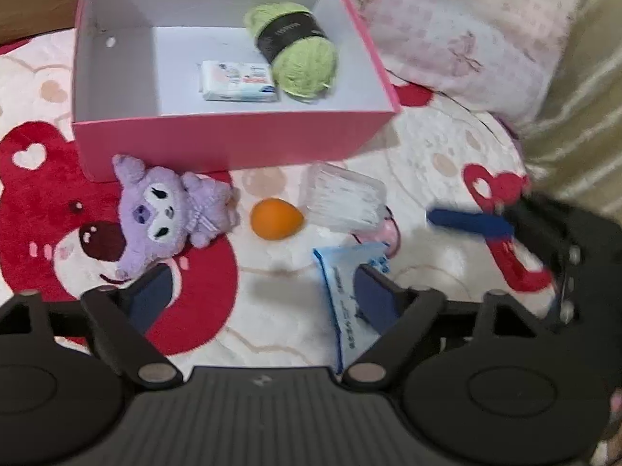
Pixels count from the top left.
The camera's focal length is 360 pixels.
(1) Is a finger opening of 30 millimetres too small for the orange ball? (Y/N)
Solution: Y
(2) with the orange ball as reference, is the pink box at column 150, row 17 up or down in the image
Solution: up
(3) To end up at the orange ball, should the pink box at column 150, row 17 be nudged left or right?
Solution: right
